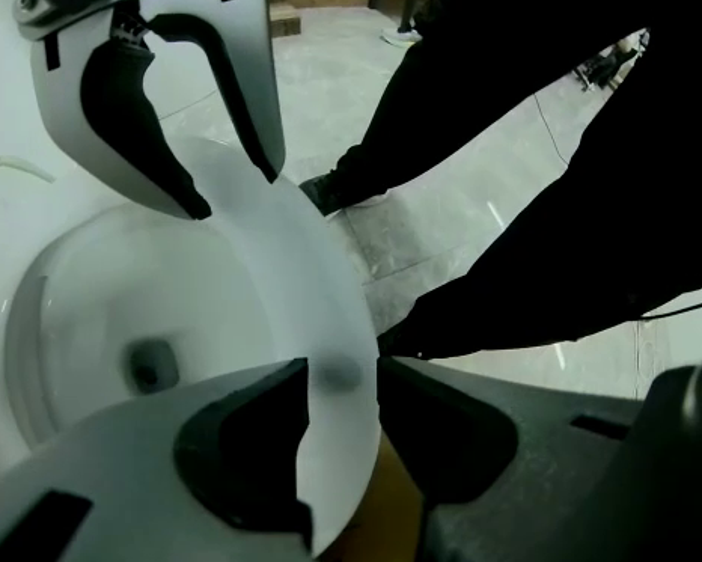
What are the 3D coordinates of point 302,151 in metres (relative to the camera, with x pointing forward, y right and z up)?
(0.569, -0.139, 0.366)

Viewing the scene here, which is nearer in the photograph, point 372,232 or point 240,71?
point 240,71

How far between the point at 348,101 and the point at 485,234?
626mm

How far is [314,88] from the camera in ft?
2.045

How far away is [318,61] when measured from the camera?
65.9 centimetres

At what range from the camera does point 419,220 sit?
594 millimetres

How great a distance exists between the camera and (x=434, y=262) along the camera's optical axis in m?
0.586

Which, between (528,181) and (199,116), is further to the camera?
(528,181)

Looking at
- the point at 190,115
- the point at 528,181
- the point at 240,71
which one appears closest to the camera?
the point at 240,71

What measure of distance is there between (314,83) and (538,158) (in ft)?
3.118

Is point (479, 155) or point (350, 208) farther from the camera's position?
point (479, 155)

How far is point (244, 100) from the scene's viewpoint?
0.233 ft

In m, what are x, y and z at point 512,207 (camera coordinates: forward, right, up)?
(0.648, 0.549, 0.234)

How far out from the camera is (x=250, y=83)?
0.222 feet

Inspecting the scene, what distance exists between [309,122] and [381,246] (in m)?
0.450

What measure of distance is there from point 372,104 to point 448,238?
52.2 centimetres

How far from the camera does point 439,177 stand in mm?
623

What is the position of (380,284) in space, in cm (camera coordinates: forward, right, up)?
(55.8, 7.2, -0.8)

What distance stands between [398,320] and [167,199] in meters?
0.534

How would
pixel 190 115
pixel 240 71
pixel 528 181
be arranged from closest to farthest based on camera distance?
pixel 240 71
pixel 190 115
pixel 528 181

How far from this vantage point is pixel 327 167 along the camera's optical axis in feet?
1.863

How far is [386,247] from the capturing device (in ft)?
1.870

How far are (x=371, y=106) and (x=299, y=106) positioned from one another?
0.807 feet
